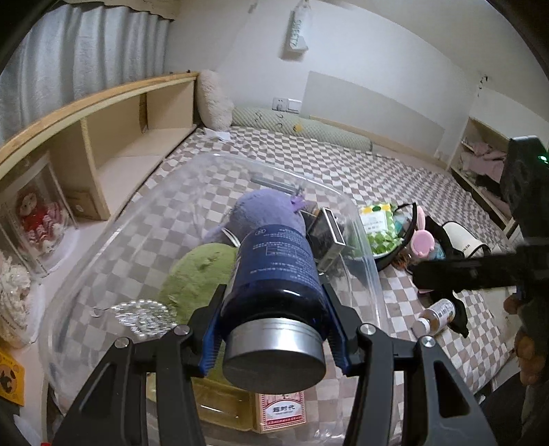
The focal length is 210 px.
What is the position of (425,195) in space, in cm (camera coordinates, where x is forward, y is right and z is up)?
(90.6, 79.6, 15.5)

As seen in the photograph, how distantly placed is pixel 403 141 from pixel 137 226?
5.368 ft

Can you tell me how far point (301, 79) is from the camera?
1.036m

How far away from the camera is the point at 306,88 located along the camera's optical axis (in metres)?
1.072

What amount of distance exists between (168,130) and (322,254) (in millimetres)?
936

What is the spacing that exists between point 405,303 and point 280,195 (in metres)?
0.398

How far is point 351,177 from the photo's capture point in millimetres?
855

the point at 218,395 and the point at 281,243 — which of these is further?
the point at 218,395

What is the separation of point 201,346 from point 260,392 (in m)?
0.042

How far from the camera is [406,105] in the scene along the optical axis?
108.1 cm

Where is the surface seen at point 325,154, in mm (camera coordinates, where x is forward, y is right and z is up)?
(1002, 255, 343)

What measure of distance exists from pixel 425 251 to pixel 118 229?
0.612 metres

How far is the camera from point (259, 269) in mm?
98

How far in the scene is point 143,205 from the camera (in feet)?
0.615

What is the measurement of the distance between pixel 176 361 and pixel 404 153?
5.591 feet

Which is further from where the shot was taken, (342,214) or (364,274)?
(342,214)

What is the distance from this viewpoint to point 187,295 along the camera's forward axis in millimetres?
189

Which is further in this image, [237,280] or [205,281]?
[205,281]

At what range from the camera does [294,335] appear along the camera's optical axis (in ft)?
0.237

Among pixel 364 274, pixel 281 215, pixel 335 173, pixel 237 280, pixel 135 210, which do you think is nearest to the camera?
pixel 237 280

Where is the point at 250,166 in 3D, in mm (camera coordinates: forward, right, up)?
(348, -40, 95)

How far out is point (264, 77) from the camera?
102.5cm

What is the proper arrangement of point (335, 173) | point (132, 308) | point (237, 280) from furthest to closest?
1. point (335, 173)
2. point (132, 308)
3. point (237, 280)
